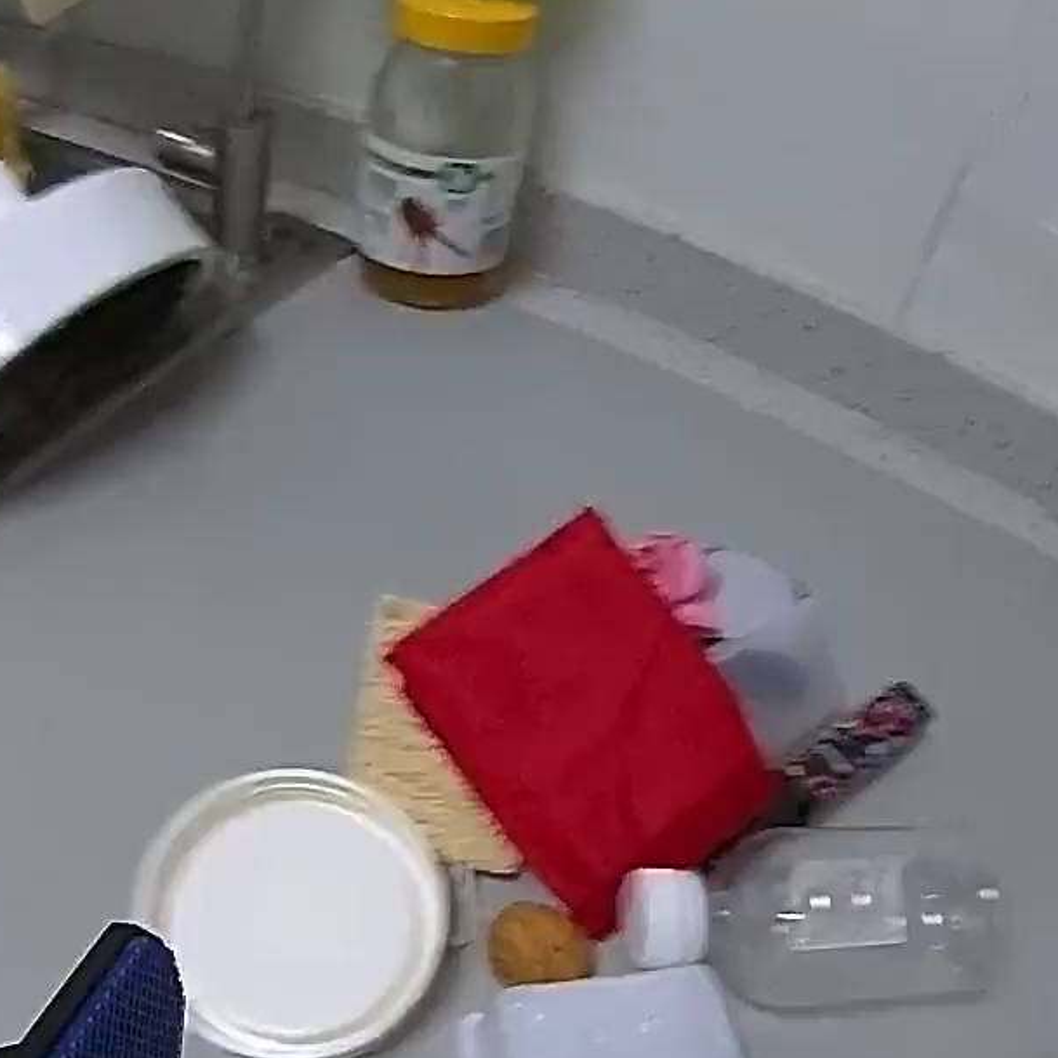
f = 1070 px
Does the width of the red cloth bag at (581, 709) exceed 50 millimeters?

yep

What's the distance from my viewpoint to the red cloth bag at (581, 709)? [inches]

Estimated at 14.1 inches.

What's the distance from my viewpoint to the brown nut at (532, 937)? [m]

It's roughly 0.331 meters from the lens.

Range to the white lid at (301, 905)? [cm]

Close to 31.5 centimeters.

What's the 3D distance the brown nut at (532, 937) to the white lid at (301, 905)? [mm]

That's roughly 74 millimeters.

